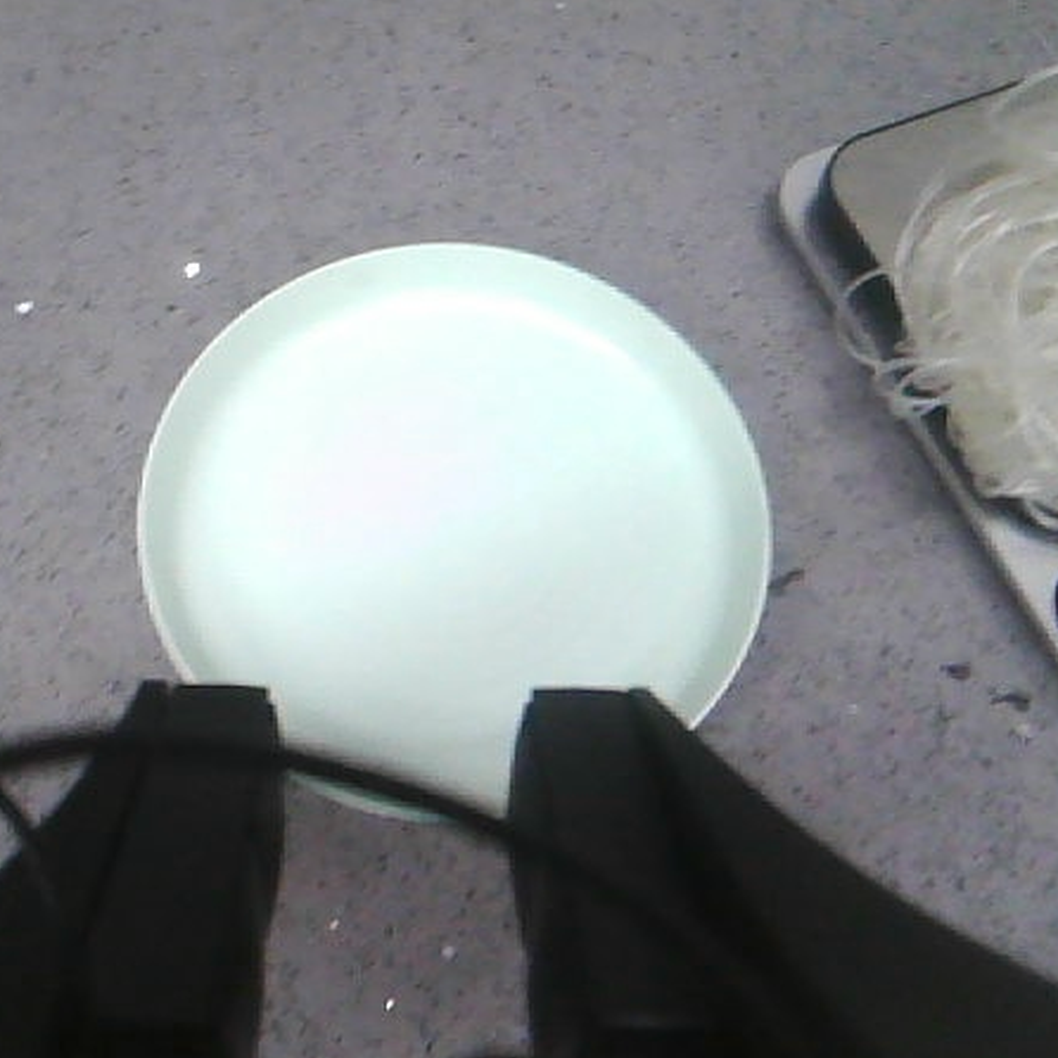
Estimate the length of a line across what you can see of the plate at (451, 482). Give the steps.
Physical size ≈ 18.3 cm
Edge pixels: (165, 417), (757, 613)
Size in pixels = √((757 - 165)² + (613 - 417)²) = 624 px
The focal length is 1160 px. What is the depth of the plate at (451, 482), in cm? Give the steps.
Depth = focal length · physical size / size in pixels = 1160 · 18.3 / 624 = 34.0 cm
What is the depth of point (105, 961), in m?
0.08
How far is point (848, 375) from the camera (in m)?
0.38
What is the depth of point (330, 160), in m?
0.41
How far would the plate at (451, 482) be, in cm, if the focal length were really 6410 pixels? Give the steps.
Depth = focal length · physical size / size in pixels = 6410 · 18.3 / 624 = 188.0 cm
